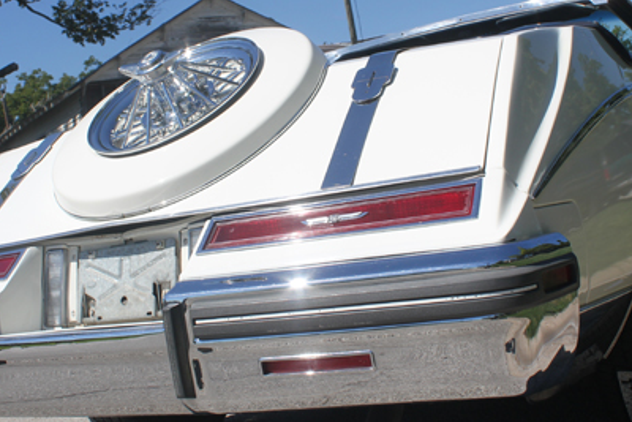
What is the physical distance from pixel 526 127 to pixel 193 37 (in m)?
20.5

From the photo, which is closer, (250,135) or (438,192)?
(438,192)

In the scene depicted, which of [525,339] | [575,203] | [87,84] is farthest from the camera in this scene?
[87,84]

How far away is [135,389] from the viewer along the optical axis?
195 centimetres

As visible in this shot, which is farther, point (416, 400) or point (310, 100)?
point (310, 100)

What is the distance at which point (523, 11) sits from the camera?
2.85 m

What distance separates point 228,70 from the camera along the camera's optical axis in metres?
2.55

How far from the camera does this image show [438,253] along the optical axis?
1.65m

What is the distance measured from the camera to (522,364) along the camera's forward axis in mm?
1582

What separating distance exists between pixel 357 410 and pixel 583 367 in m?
1.77

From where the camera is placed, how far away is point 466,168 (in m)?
1.78

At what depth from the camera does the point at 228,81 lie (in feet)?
8.16

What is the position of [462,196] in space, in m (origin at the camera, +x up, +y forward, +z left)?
(0.03, 1.73, -0.33)

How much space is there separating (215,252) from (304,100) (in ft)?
1.96

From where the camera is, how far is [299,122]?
87.3 inches

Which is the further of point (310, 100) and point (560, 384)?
point (310, 100)

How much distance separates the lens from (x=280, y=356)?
5.67 ft

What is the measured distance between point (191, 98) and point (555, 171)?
1.21 metres

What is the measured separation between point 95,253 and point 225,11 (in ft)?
67.9

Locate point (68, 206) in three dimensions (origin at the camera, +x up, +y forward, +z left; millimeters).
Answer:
(16, 2370, 757)

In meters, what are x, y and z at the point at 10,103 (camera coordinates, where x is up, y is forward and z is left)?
(10.66, 76.17, 30.22)

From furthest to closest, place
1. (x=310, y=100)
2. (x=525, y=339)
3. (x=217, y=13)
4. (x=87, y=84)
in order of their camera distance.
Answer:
(x=217, y=13) → (x=87, y=84) → (x=310, y=100) → (x=525, y=339)

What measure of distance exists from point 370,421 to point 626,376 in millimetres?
839
